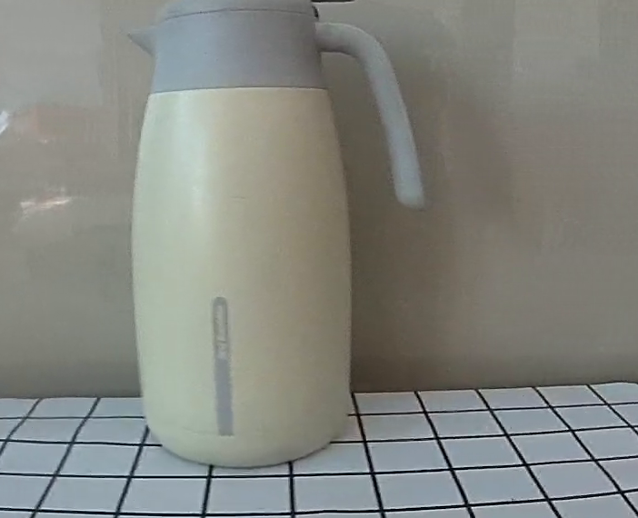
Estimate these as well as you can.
Between the point at (353, 234) and the point at (158, 262), the one closer to the camera is the point at (158, 262).
The point at (484, 41) appears at a camera distance of 488mm.
The scene depth at the point at (499, 134) is 502mm.
